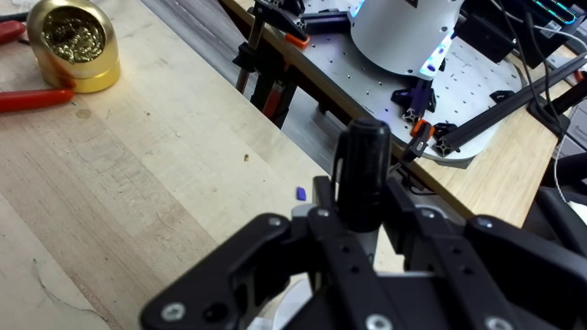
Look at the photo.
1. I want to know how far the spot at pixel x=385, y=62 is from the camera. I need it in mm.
~529 mm
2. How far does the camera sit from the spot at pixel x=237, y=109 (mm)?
~367 mm
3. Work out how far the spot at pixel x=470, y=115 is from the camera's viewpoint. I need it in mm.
~581 mm
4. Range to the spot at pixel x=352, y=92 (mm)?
~519 mm
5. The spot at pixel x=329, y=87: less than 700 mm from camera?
yes
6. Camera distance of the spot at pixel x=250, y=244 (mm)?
~107 mm
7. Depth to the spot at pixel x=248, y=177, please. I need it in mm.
~326 mm
